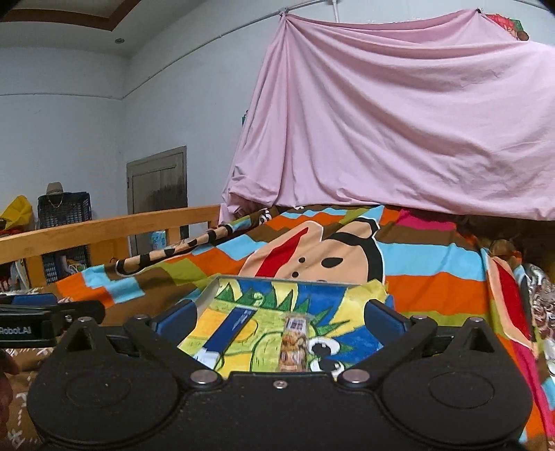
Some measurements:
Input: What distance separates pixel (142,266) from pixel (311,127)? [metres]
Output: 0.735
Input: Okay, pixel (311,127) versus pixel (67,159): which one's closer to the camera?
Output: pixel (311,127)
Input: Depth reading at pixel (96,279)? [metres]
Output: 0.479
Input: what's the real distance pixel (387,385) to pixel (96,279)
[metres]
Output: 0.621
Input: How far does the camera sit from pixel (346,54)? [metres]
Output: 0.730
Input: Taking pixel (387,385) as the reference, how far behind it is pixel (275,82) in depth? [metres]
Output: 0.923
Input: Pixel (142,266) — depth? [metres]
Output: 0.564
Input: How far does pixel (275,82) sit from pixel (67,159)? [metres]
Output: 1.958
